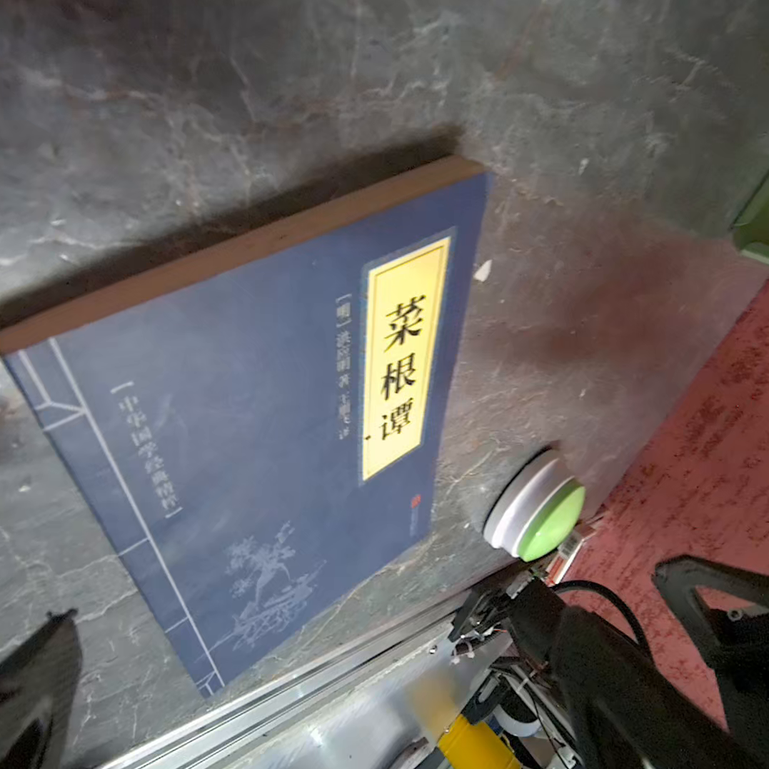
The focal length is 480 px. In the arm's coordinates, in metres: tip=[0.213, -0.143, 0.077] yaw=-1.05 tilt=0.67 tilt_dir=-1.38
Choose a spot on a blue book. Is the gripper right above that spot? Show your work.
Blue book: at (235, 388)
Spot straight below the gripper: (194, 452)
Gap right in the picture ≈ 0.014 m
Gap up in the picture ≈ 0.014 m
Picture right, in the arm's axes = (cos(yaw), sin(yaw)) = (cos(-1.05), sin(-1.05)) = (0.498, -0.867)
Picture up, in the arm's axes = (-sin(yaw), cos(yaw)) = (0.867, 0.498)
Move = gap right × picture right + gap up × picture up = 0.014 × (0.498, -0.867) + 0.014 × (0.867, 0.498) = (0.019, -0.005) m
Goal = tip + move = (0.213, -0.143) + (0.019, -0.005) = (0.232, -0.148) m
Distance to move = √(0.019² + (-0.005)²) = 0.01965 m
Lined up (within 0.02 m)? 0.01965 < 0.02, so yes
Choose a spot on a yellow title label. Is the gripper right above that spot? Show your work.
Yellow title label: at (406, 280)
Spot straight below the gripper: (194, 452)
Gap right in the picture ≈ 0.072 m
Gap up in the picture ≈ 0.025 m
Picture right, in the arm's axes = (cos(yaw), sin(yaw)) = (cos(-1.05), sin(-1.05)) = (0.498, -0.867)
Picture up, in the arm's axes = (-sin(yaw), cos(yaw)) = (0.867, 0.498)
Move = gap right × picture right + gap up × picture up = 0.072 × (0.498, -0.867) + 0.025 × (0.867, 0.498) = (0.058, -0.050) m
Goal = tip + move = (0.213, -0.143) + (0.058, -0.050) = (0.271, -0.193) m
Distance to move = √(0.058² + (-0.050)²) = 0.077 m
Lined up (within 0.02 m)? 0.077 ≥ 0.02, so no
